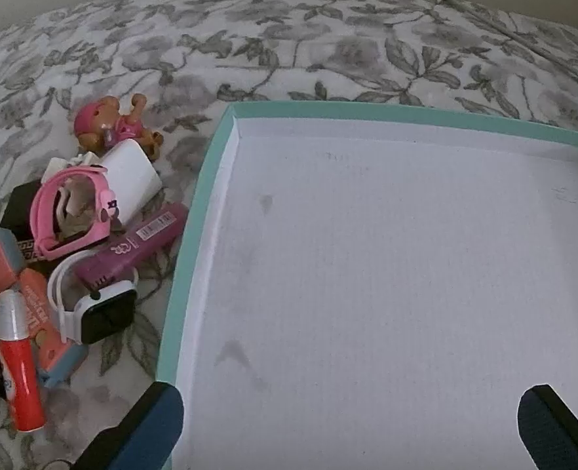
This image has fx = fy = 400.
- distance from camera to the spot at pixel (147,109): 12.8 inches
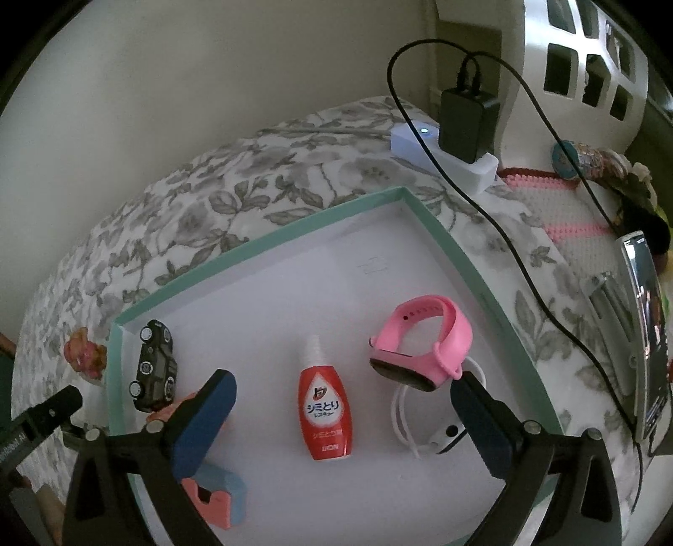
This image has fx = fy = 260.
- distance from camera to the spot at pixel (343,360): 6.2 inches
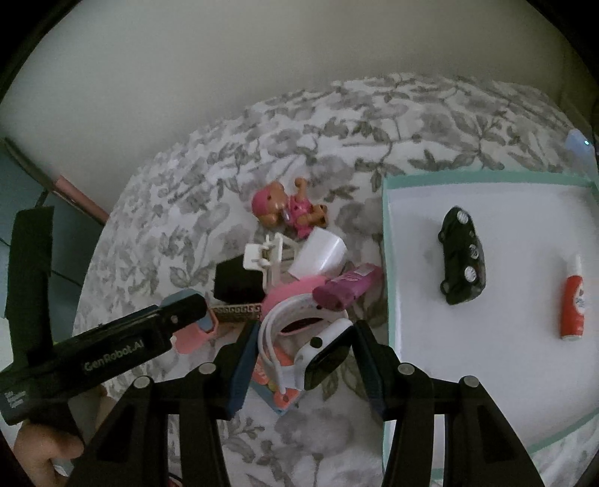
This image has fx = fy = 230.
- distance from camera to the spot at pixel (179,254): 11.8 inches
